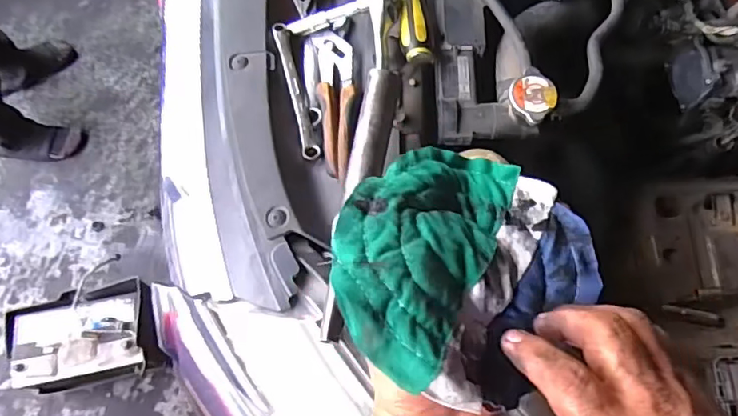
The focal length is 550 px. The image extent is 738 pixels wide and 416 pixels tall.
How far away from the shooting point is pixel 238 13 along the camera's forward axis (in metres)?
0.613

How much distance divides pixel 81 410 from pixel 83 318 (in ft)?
1.014

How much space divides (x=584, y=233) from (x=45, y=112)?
1.930m

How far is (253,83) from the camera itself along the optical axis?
0.577 metres

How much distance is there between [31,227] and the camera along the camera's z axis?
1746 millimetres

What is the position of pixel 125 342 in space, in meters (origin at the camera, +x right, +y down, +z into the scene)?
(-0.561, 0.310, 1.395)

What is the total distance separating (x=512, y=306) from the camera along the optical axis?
34.7cm

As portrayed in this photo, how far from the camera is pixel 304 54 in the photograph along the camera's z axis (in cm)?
60.6

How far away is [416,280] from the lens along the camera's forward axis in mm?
320

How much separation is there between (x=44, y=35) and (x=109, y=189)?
628mm

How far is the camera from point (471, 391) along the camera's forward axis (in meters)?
0.302

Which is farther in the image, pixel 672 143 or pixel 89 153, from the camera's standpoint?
pixel 89 153

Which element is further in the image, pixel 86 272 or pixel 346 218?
pixel 86 272

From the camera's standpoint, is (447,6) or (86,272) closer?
(447,6)

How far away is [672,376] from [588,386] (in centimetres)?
5.0

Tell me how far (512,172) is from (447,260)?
0.336ft

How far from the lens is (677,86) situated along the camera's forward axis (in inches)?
27.27

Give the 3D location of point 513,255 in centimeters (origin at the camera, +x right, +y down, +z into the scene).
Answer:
(9.6, 3.1, 35.7)

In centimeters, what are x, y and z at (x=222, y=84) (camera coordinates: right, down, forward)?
(-15.0, -13.0, 58.7)

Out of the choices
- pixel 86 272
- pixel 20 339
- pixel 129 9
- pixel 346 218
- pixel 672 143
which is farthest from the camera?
pixel 129 9

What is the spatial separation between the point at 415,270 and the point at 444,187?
76 mm

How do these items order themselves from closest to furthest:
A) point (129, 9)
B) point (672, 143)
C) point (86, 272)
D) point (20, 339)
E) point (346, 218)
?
point (346, 218) → point (672, 143) → point (20, 339) → point (86, 272) → point (129, 9)

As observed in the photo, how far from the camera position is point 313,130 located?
1.855 feet
